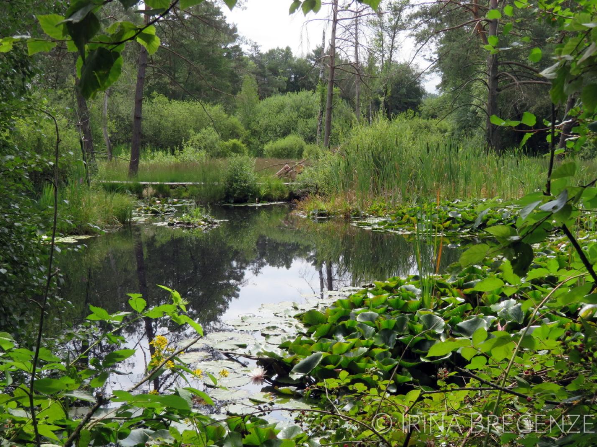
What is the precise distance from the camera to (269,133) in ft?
93.9

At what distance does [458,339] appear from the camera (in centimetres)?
104

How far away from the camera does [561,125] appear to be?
65.2 inches

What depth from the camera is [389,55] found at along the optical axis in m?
27.9

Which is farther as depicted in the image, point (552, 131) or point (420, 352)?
point (420, 352)

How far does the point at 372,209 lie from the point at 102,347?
6300mm

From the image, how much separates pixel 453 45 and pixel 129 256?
17.0 metres

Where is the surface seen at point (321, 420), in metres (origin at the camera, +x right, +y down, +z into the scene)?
(0.08, 0.67, 1.60)

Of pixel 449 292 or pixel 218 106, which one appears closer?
pixel 449 292

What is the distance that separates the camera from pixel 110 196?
309 inches

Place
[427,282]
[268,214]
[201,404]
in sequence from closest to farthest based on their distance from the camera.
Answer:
[201,404], [427,282], [268,214]

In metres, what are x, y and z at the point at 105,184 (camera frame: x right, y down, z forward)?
(-3.94, -0.79, 9.51)

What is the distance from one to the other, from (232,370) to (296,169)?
1209cm

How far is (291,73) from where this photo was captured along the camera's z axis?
167 feet

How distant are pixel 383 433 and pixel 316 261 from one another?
11.5ft

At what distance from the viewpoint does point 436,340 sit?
206cm

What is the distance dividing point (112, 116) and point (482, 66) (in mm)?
18060

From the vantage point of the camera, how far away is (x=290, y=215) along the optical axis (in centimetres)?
929

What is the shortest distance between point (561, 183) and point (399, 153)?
784 centimetres

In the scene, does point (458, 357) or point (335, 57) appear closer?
point (458, 357)

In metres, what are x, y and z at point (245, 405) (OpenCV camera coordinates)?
(-0.21, 0.71, 1.84)

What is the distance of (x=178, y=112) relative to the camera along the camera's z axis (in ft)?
78.3

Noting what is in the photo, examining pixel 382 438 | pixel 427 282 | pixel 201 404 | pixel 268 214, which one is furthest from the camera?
pixel 268 214
